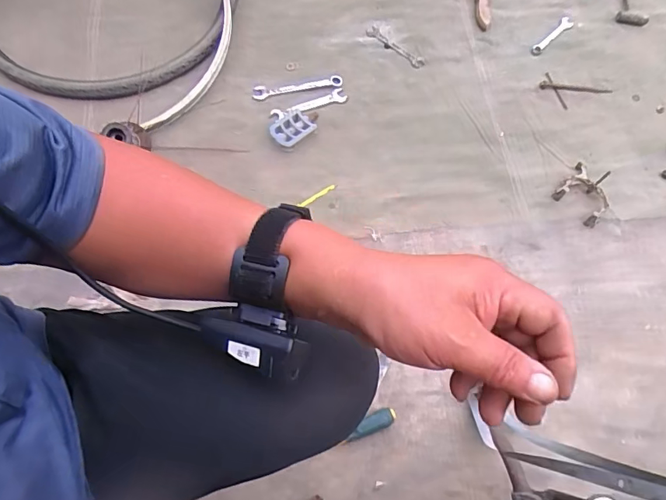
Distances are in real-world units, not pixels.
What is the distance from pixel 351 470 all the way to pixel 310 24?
3.183 ft

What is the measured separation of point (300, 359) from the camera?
308 mm

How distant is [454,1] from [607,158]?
52.5 centimetres

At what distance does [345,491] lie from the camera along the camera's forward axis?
30.51 inches

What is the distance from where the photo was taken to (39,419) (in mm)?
291

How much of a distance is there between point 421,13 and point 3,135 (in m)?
1.114

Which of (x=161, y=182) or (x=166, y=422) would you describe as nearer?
(x=161, y=182)

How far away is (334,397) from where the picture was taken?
0.370 m

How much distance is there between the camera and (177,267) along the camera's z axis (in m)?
0.298

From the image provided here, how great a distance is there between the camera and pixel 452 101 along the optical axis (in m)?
1.059

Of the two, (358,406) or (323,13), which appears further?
(323,13)

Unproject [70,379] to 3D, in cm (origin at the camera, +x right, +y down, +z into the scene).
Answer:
(-19.2, 9.4, 33.6)

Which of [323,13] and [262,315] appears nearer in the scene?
[262,315]

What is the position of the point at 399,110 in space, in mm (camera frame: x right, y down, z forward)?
(148, -313, 1048)

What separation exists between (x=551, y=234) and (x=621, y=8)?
2.070ft

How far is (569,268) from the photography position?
92.8 cm

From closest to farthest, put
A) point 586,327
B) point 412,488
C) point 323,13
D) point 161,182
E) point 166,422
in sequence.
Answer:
point 161,182 < point 166,422 < point 412,488 < point 586,327 < point 323,13

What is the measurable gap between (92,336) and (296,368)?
179 mm

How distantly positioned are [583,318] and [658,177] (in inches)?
14.73

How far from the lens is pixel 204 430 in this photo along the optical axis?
35.3 centimetres

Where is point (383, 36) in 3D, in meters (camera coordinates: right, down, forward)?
(0.120, -0.508, 1.114)

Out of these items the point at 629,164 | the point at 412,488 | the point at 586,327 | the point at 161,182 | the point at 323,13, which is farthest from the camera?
the point at 323,13

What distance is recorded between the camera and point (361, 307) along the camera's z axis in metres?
0.268
